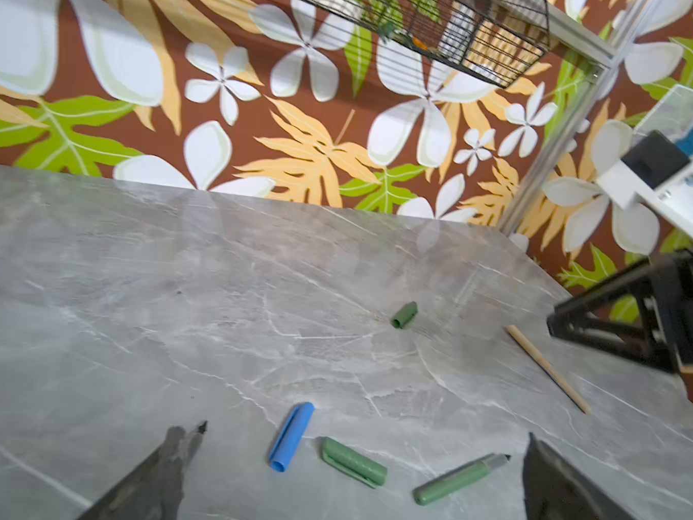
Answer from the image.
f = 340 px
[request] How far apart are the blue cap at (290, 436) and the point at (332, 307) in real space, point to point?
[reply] 17.6 cm
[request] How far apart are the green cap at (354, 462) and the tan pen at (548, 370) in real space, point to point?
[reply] 33.4 cm
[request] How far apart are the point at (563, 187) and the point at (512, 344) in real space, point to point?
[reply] 46.4 cm
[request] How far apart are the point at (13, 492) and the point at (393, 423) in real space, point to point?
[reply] 27.6 cm
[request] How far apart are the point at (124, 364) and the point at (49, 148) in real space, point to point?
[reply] 33.1 cm
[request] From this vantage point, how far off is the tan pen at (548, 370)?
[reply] 46.8 cm
